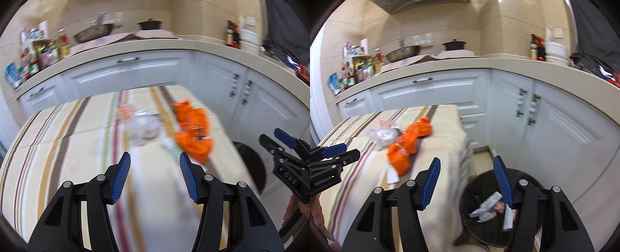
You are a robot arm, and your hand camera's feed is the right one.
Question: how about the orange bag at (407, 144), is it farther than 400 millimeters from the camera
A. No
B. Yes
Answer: A

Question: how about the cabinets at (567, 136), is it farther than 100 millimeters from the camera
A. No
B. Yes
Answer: B

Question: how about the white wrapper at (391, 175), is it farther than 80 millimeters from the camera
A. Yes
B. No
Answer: A

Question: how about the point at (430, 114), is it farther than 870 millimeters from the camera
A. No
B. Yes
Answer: A

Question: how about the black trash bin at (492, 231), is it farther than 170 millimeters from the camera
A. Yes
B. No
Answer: A

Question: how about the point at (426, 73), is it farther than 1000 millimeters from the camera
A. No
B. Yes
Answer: A

